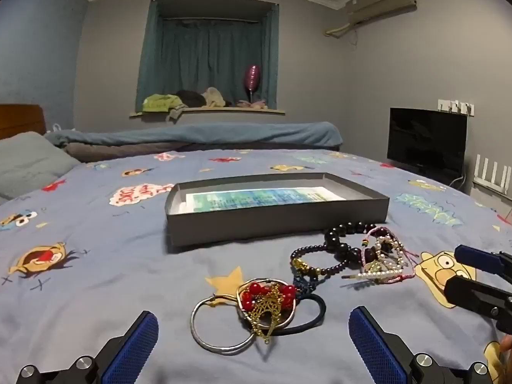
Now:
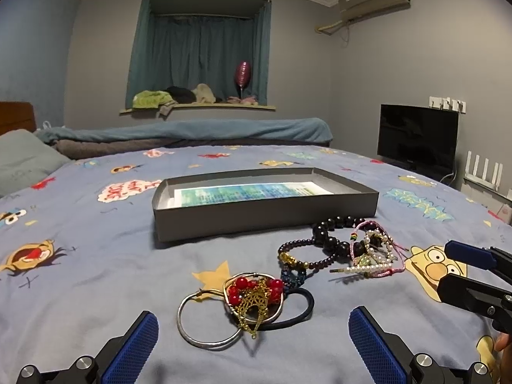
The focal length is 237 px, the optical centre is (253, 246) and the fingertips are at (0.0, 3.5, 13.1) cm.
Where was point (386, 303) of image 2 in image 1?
[396, 309]
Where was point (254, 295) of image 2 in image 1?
[267, 301]
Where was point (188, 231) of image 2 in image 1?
[201, 236]
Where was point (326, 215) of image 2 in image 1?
[338, 221]
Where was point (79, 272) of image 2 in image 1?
[92, 276]
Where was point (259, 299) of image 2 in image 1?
[272, 304]
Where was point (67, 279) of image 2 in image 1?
[80, 282]
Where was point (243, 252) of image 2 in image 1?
[256, 258]
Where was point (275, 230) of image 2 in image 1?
[288, 236]
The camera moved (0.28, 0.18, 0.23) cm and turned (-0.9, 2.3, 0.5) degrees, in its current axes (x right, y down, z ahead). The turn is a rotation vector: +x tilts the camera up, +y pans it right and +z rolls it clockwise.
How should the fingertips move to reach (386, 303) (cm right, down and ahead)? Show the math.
Same point in image 1: (396, 309)
Lens distortion: too large to triangulate
Estimated depth ≈ 16.9 cm
Right of the camera ≈ 10.9 cm
Down from the camera ≈ 4.7 cm
From the fingertips = (right, down, depth) - fingertips = (10.9, 4.7, 16.9) - (0.0, 3.5, 13.1) = (10.9, 1.2, 3.8) cm
Between the fingers? no
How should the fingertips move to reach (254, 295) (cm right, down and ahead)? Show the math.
Same point in image 1: (267, 301)
Lens distortion: small
Corrected for the turn = (267, 301) rotated by (0.9, -2.3, -0.5) degrees = (258, 297)
Parallax in x = 258 - 254 = 4 px, too small to triangulate
Estimated depth ≈ 16.1 cm
Right of the camera = (x - centre x) · depth / focal length = (254 - 253) · 16.1 / 237 = 0.1 cm
Down from the camera = (y - centre y) · depth / focal length = (295 - 246) · 16.1 / 237 = 3.3 cm
From the fingertips = (right, down, depth) - fingertips = (0.1, 3.3, 16.1) - (0.0, 3.5, 13.1) = (0.1, -0.2, 3.0) cm
Between the fingers? no
